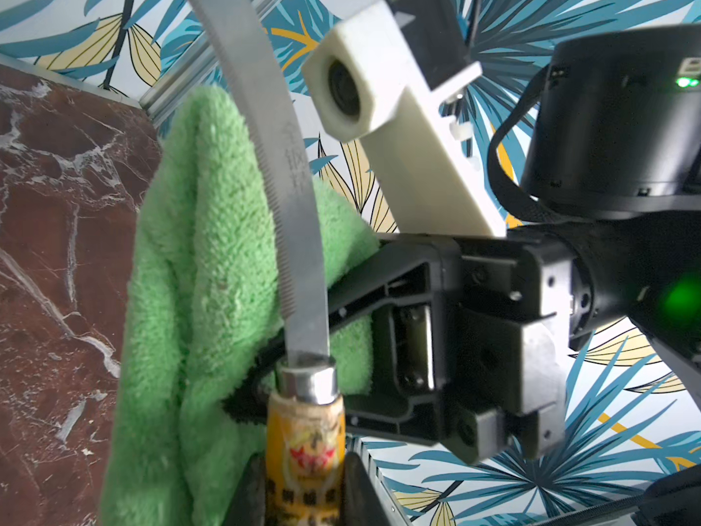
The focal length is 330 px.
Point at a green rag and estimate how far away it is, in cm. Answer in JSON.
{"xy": [228, 268], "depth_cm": 8.4}
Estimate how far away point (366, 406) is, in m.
0.11
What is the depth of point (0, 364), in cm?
23.8
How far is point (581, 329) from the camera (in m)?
0.15
